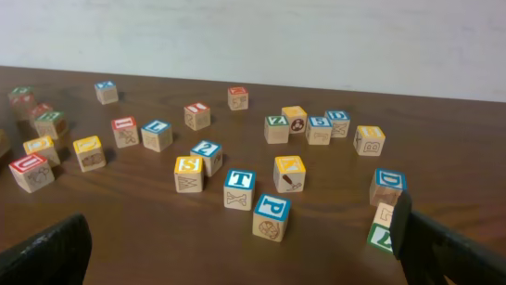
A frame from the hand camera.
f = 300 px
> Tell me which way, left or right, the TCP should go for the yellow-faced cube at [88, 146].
left
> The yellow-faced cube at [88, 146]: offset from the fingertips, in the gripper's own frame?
left by 18.6cm, down by 9.8cm, forward by 25.3cm
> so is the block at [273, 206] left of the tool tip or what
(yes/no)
no
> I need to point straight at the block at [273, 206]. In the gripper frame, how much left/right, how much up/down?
right by 3.2cm, down by 11.1cm
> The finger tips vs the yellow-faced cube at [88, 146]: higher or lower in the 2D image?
lower
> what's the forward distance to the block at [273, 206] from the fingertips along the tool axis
about 15.8cm
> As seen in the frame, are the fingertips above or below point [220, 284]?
above
